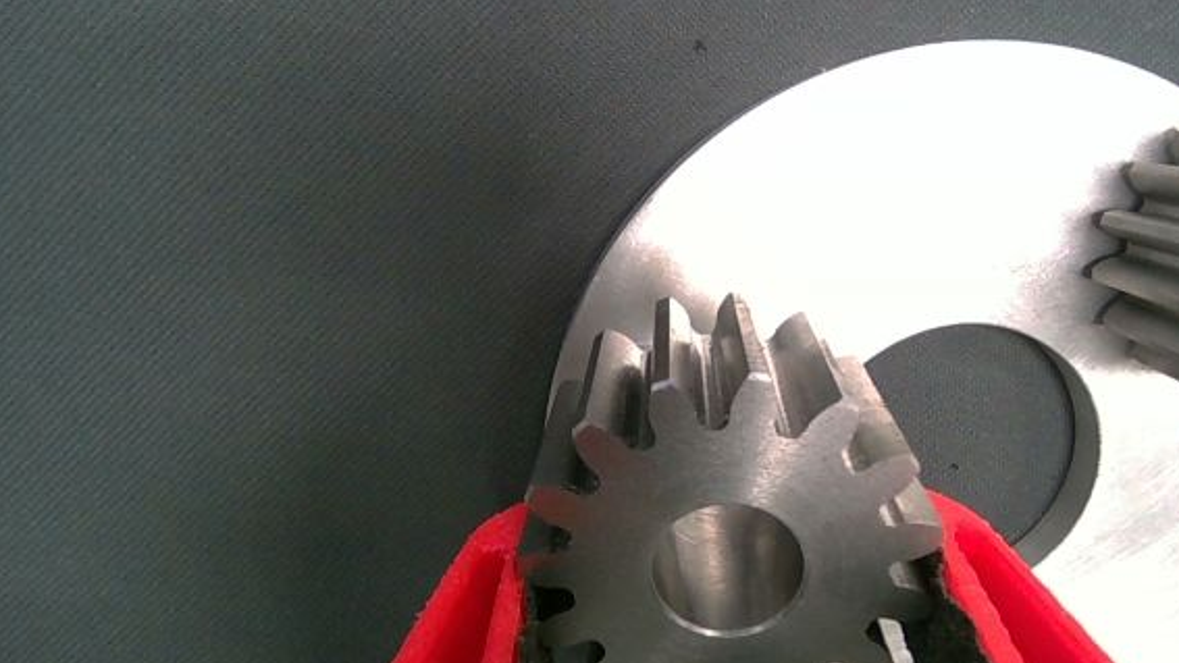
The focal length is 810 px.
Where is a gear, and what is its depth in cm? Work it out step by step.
Location: (782, 539)
Edges: (538, 465), (913, 570)
Size in the image = sqrt((913 - 538)**2 + (570 - 465)**2) = 389 px
Real size ~ 4.0 cm
Depth = focal length * real size / size in the image = 810 * 4.0 / 389 = 8.3 cm
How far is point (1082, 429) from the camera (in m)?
0.139
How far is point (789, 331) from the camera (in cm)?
9.6
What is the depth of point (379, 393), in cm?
13.3
